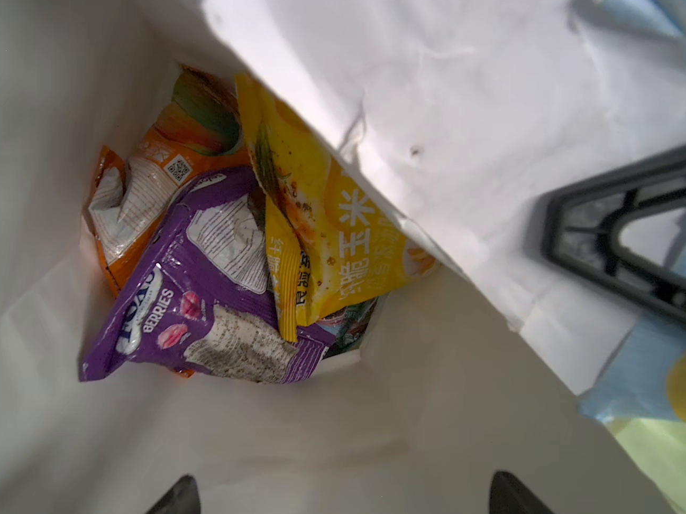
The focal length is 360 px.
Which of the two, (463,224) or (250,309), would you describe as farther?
(250,309)

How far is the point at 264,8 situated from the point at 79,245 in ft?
0.729

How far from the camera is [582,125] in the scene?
0.081 metres

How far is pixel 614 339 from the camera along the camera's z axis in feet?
0.269

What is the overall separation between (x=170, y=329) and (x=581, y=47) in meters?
0.212

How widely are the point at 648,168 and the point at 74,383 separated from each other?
0.804 feet

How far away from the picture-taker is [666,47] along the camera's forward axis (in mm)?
77

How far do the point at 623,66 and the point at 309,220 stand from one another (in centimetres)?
13.9

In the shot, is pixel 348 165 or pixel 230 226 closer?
pixel 348 165

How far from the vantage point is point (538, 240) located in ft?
0.286

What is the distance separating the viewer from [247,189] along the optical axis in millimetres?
216

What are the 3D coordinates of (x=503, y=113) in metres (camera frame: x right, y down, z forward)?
(0.035, -0.029, 0.079)

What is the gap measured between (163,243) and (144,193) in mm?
37

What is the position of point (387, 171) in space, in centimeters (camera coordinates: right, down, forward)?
(1.0, -1.7, 8.0)

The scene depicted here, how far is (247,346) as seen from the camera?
0.228 meters

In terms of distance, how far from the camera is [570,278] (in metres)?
0.079

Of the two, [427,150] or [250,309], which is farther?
[250,309]

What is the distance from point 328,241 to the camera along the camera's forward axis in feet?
0.644

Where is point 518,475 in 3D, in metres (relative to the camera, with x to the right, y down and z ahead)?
(0.084, 0.098, 0.164)

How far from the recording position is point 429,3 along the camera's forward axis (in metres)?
0.070

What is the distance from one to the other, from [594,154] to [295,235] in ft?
0.501
